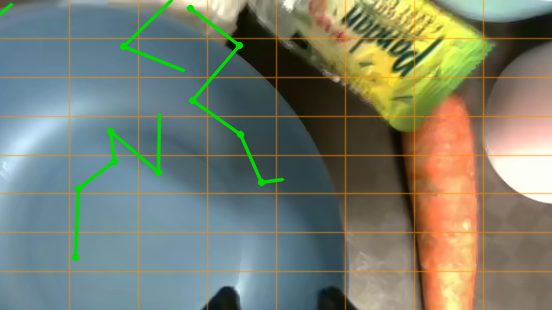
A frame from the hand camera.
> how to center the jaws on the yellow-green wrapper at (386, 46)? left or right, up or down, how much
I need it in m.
Jog 0.050m to the right and 0.063m up.
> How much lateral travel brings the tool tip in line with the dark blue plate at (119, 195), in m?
Probably 0.080m to the left.
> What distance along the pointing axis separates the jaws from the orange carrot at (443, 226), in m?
Still 0.049m.
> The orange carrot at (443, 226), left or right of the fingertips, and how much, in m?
0.072m to the right.
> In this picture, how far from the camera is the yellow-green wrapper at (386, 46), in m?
About 0.147m.
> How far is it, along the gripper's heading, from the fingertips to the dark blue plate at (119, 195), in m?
Around 0.081m to go.
